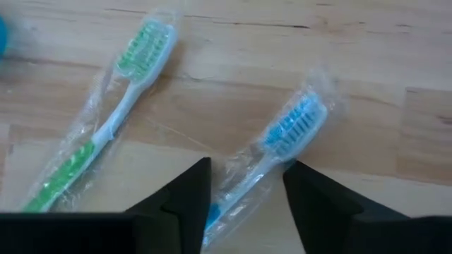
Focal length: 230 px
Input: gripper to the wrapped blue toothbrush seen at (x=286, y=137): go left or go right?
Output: right
